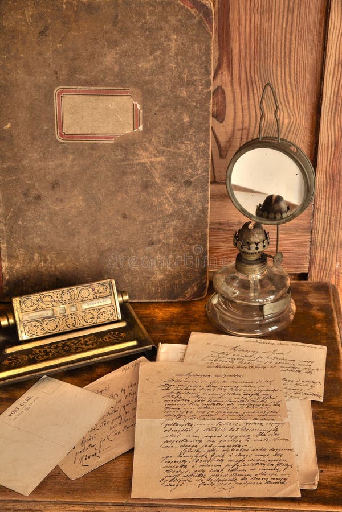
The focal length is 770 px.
more distant: the engraved brass plate at (x=65, y=309) or the yellowed paper at (x=211, y=433)	engraved brass plate
the oil lamp at (x=265, y=201) to the glass lamp reservoir at (x=251, y=289) straight line (inches)	4
the stack of papers at (x=248, y=362) / the point at (x=203, y=333) distance (inches)	3
depth to the oil lamp (inches)	31
line length the yellowed paper at (x=211, y=433) to the engraved brass plate at (x=65, y=309) (inches)	8
the glass lamp reservoir depth from viewpoint (inches)	32
the stack of papers at (x=248, y=362) z-depth (inches)	29
